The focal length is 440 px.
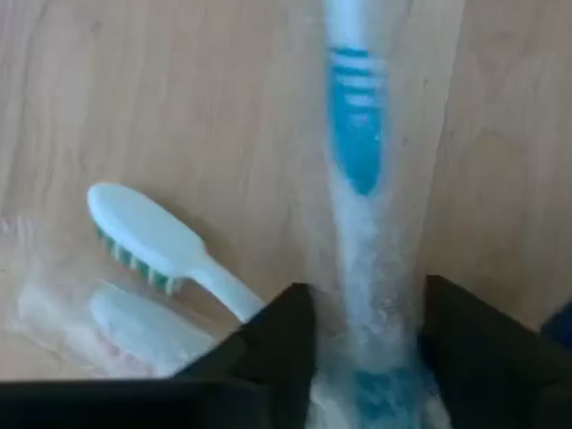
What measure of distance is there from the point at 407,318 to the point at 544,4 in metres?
0.081

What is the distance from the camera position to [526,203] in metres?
0.100

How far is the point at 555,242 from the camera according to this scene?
0.326 ft

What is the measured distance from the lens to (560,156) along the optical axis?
98 mm

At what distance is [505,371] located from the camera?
0.207ft

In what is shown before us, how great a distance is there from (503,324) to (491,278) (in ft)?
0.102

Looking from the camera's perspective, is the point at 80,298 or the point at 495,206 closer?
the point at 495,206

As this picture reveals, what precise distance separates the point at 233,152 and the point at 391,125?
4.0 cm

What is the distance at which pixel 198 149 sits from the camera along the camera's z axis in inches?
4.49

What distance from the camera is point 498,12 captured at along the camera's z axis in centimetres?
9.9

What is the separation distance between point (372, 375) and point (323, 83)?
0.232 feet

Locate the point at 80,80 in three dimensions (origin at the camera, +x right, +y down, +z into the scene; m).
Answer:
(-0.053, -0.035, 0.119)

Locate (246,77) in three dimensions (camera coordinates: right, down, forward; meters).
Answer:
(-0.010, -0.034, 0.111)

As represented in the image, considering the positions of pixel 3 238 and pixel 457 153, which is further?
pixel 3 238

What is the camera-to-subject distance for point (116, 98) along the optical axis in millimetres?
117

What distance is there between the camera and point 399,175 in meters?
0.103

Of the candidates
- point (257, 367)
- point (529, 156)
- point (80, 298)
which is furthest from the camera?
point (80, 298)

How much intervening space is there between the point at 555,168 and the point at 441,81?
34 millimetres

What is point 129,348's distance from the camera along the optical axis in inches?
4.42

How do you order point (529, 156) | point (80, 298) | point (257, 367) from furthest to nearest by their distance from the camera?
point (80, 298) → point (529, 156) → point (257, 367)

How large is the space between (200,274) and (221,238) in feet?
0.037

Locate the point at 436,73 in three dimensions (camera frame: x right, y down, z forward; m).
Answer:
(0.036, -0.034, 0.102)

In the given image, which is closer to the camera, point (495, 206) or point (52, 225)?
point (495, 206)
